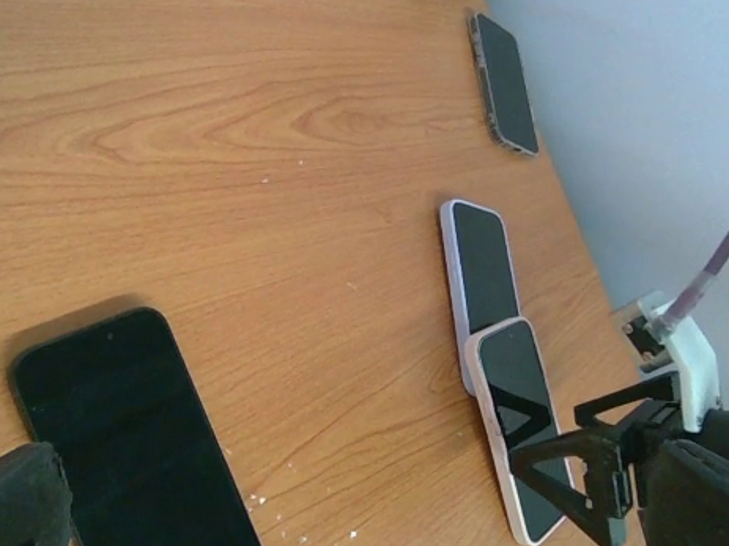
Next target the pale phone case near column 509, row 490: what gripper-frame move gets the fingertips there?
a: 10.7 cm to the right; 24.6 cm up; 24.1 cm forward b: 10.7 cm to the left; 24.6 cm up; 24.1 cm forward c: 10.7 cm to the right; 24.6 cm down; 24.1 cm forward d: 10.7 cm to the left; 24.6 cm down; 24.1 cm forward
c
